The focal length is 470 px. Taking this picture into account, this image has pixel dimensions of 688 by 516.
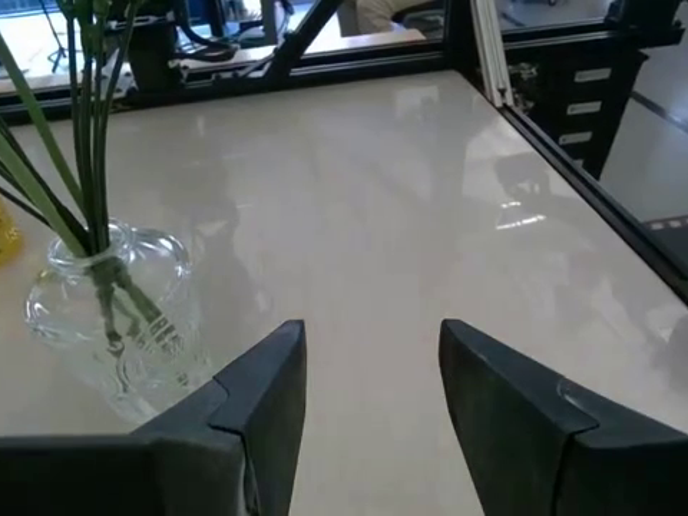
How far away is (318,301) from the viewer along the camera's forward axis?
29.2 cm

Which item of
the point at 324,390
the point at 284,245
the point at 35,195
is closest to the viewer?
the point at 35,195

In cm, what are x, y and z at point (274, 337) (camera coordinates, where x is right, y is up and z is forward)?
(-1.5, -1.7, 9.6)

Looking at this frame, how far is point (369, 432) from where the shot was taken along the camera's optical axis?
8.83 inches

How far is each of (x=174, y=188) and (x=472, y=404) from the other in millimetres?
373

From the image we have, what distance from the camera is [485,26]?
50.8 cm

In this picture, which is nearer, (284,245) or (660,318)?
(660,318)

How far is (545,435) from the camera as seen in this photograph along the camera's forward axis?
63 mm

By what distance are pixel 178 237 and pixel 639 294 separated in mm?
315

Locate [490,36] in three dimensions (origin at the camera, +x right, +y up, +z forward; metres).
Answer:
(0.159, 0.240, 0.507)

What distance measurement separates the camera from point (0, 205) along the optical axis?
0.34 metres

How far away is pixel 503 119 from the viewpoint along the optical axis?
473mm

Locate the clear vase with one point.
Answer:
[119, 316]

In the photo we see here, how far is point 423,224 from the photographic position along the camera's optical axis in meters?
0.35

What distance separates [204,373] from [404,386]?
10.6cm

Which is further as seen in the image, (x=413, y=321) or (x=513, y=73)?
(x=513, y=73)

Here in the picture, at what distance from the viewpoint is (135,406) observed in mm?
225

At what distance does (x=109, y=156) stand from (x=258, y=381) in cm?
45.8
